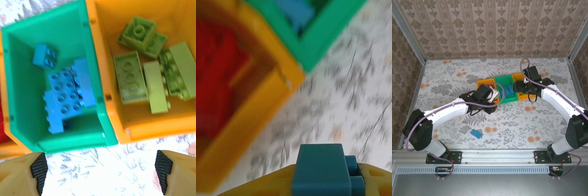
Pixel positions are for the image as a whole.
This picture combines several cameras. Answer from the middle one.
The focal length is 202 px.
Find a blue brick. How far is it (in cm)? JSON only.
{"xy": [317, 167], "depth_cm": 7.1}
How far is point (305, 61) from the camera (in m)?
0.164
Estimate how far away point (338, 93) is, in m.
0.206
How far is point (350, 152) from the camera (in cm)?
20.0
